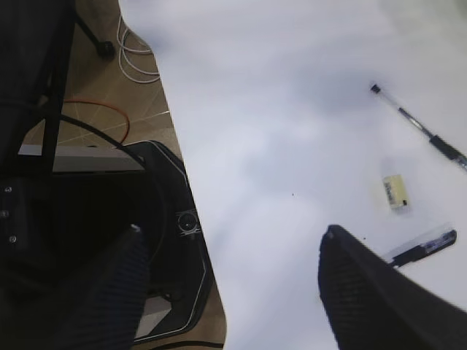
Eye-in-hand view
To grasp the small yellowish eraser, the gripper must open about 0.02 m.
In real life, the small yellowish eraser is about 0.03 m long.
